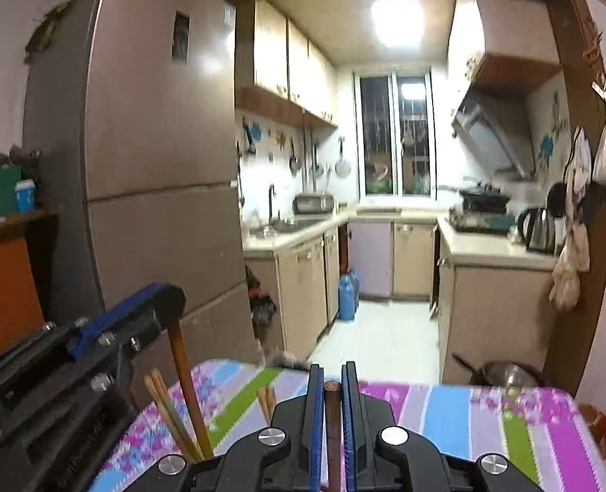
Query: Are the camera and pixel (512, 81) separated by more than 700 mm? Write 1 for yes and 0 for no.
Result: 1
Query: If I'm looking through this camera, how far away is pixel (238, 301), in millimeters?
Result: About 1114 mm from the camera.
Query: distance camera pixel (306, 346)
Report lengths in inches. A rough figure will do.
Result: Estimated at 76 in.
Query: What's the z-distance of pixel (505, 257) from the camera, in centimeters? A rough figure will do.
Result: It's 117 cm away.
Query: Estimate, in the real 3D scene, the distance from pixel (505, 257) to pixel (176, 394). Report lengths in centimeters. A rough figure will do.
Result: Estimated: 128 cm.
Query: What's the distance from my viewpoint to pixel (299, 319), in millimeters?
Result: 1843 mm from the camera.
